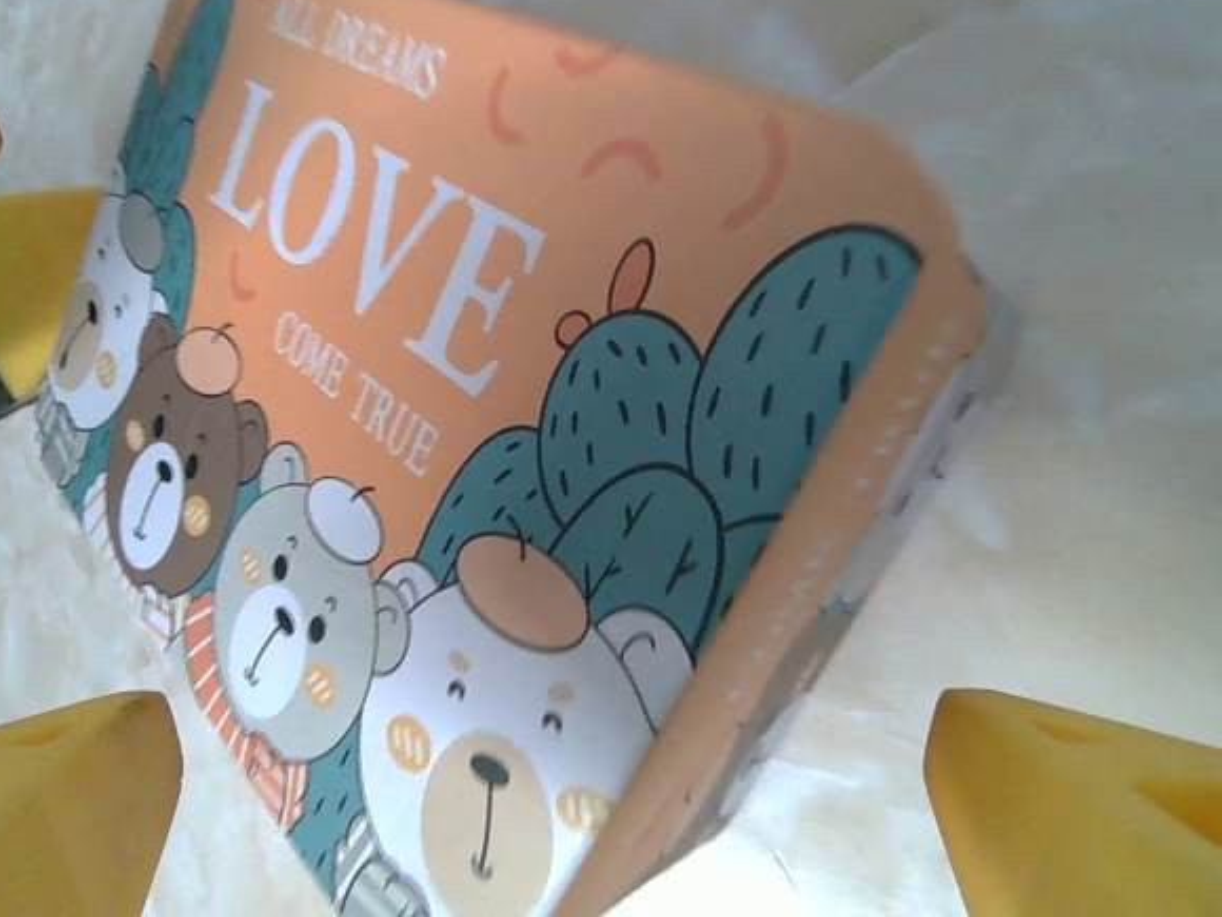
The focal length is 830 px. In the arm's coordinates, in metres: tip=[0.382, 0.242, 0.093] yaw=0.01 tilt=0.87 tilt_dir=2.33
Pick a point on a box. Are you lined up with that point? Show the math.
Box: at (479, 321)
Going straight down, the gripper lands at: (591, 722)
Error right in the picture: about -0.016 m
Error up in the picture: about 0.052 m
Picture right, in the arm's axes = (cos(yaw), sin(yaw)) = (cos(0.01), sin(0.01)) = (1.000, 0.010)
Picture up, in the arm's axes = (-sin(yaw), cos(yaw)) = (-0.010, 1.000)
Move = error right * picture right + error up * picture up = -0.016 * (1.000, 0.010) + 0.052 * (-0.010, 1.000) = (-0.017, 0.052) m
Goal = tip + move = (0.382, 0.242) + (-0.017, 0.052) = (0.365, 0.294) m
Length of the move = sqrt((-0.017)^2 + 0.052^2) = 0.055 m
Lined up (within 0.02 m)? 0.055 >= 0.02, so no
